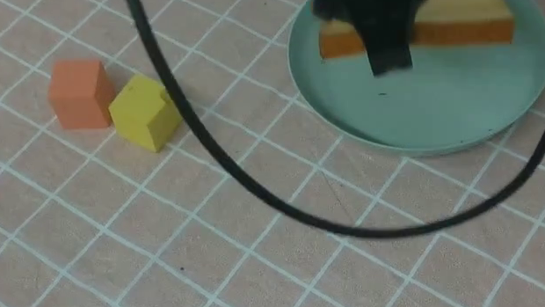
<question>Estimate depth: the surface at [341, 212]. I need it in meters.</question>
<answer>0.533</answer>
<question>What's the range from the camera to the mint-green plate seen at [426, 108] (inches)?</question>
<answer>22.6</answer>
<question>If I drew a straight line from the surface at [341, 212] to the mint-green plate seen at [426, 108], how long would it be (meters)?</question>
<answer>0.103</answer>
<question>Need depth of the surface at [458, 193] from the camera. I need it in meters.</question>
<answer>0.535</answer>
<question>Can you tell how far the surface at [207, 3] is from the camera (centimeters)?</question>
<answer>65.5</answer>
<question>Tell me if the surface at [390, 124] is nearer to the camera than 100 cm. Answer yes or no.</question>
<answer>Yes.</answer>
